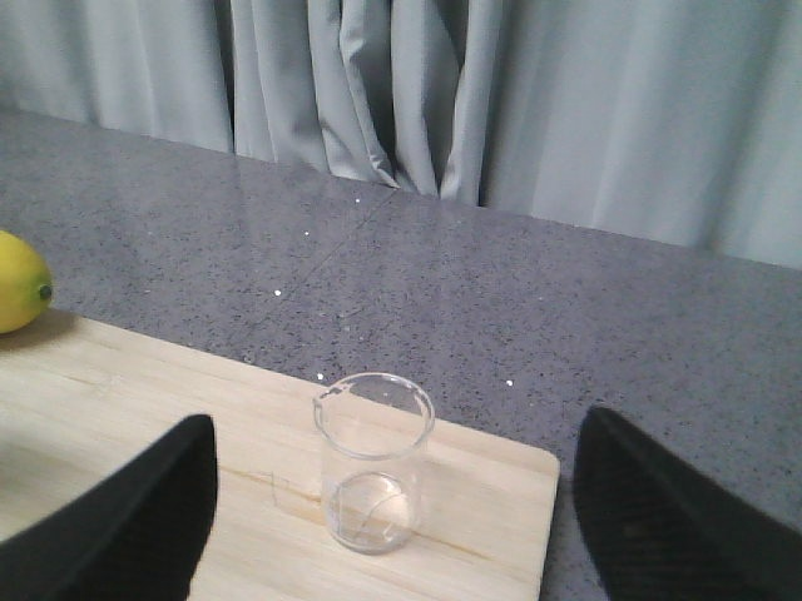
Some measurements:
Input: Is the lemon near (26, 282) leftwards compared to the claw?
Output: yes
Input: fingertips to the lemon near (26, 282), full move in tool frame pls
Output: left 8.3 inches; down 1.9 inches; forward 9.1 inches
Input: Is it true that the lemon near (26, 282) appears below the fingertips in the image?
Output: no
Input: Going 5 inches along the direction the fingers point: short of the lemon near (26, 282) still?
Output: yes
